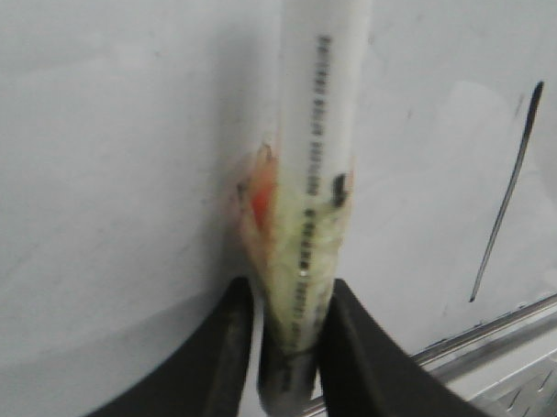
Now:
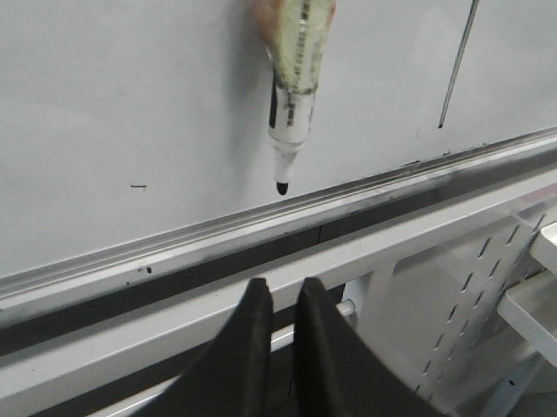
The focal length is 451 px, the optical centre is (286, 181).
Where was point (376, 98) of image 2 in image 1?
[396, 286]
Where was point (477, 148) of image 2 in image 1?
[513, 313]
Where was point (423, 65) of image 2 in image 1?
[453, 244]
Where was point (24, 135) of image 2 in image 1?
out of view
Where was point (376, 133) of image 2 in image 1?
[396, 321]
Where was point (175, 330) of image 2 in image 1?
out of view
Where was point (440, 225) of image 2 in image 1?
[469, 399]
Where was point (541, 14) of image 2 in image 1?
out of view
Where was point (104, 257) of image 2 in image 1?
out of view
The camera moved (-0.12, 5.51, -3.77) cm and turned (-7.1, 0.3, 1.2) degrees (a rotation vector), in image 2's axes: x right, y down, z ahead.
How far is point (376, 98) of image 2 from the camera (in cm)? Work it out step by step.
Match in image 1: (396, 286)
Lens distortion: small
Without the rotation = (396, 286) rotated by (7.1, -0.3, -1.2) degrees = (393, 226)
Shift in y = 226 − 98 = 128 px
Pixels from centre = 226 − 181 = 45 px
Depth = (focal length × move down − pixels from centre × move ahead) ÷ shift = (451 × 5.51 − 45 × (-3.77)) ÷ 128 = (2485.01 − (-169.65)) ÷ 128 = 2654.66 ÷ 128 = 20.7 cm
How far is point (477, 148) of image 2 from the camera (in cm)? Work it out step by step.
Match in image 1: (513, 313)
Lens distortion: small
Without the rotation = (513, 313) rotated by (7.1, -0.3, -1.2) degrees = (506, 249)
Shift in y = 249 − 148 = 101 px
Pixels from centre = 249 − 181 = 68 px
Depth = (focal length × move down − pixels from centre × move ahead) ÷ shift = (451 × 5.51 − 68 × (-3.77)) ÷ 101 = (2485.01 − (-256.36)) ÷ 101 = 2741.37 ÷ 101 = 27.1 cm
